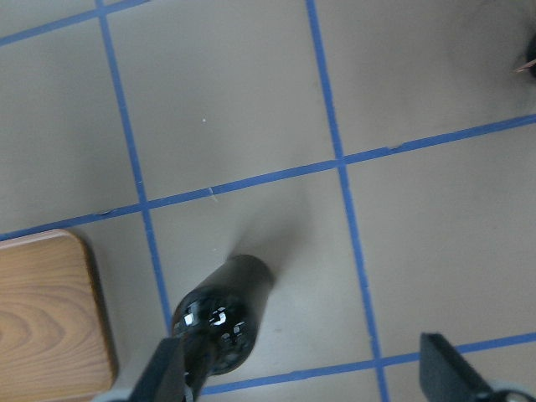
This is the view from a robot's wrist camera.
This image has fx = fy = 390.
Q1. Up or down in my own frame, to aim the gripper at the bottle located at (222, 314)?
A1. Down.

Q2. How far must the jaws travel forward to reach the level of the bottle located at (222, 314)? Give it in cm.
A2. Approx. 13.7 centimetres.

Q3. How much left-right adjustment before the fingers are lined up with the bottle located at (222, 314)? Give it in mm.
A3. Left: 49 millimetres.

